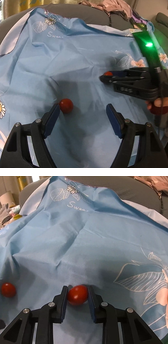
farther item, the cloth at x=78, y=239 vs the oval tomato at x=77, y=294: cloth
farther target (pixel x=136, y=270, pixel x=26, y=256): pixel x=26, y=256
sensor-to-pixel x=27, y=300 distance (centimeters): 11.0
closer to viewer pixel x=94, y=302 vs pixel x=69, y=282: pixel x=94, y=302
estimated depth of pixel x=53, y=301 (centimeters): 8.0
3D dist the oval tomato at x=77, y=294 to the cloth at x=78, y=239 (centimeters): 11.0
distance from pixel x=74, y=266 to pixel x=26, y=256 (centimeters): 9.2
